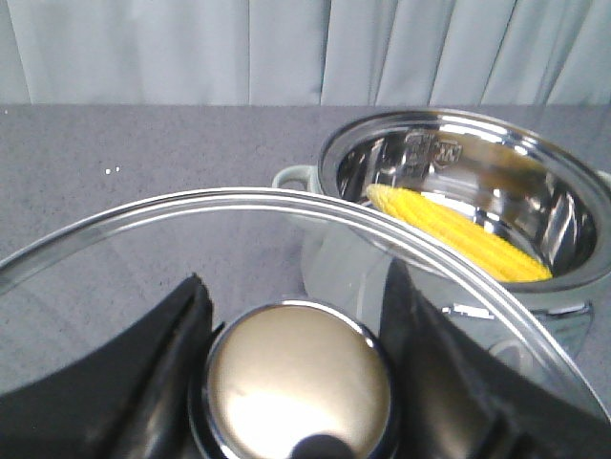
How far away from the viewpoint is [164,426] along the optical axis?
86 millimetres

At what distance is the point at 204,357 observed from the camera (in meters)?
0.10

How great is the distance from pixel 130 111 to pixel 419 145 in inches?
17.58

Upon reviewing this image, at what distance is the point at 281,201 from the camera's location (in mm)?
204

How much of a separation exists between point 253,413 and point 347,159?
32.9cm

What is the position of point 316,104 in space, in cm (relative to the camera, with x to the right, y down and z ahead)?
(1.7, -16.8, 76.2)

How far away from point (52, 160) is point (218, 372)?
58.0cm

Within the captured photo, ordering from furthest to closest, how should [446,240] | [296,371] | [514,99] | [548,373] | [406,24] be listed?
[514,99], [406,24], [446,240], [548,373], [296,371]

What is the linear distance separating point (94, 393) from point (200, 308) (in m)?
0.04

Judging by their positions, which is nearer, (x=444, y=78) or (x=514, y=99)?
(x=444, y=78)

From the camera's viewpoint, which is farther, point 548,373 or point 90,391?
point 548,373

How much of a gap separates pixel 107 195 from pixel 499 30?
2.033 feet

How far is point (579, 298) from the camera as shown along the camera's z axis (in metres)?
0.30

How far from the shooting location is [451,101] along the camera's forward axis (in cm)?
80.3

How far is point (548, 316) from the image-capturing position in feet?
0.97

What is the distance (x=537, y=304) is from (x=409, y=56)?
53.8 centimetres

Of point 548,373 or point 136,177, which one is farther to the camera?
point 136,177

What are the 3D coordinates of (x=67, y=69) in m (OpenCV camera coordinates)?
(-0.335, -0.195, 0.662)

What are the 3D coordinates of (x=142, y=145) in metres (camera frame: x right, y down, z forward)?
(-0.218, -0.083, 0.627)

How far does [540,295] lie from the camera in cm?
29.1

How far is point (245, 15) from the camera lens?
0.65m

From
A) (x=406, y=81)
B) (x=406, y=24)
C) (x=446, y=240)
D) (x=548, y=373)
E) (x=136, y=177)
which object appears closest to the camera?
(x=548, y=373)

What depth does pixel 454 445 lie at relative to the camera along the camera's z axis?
79mm
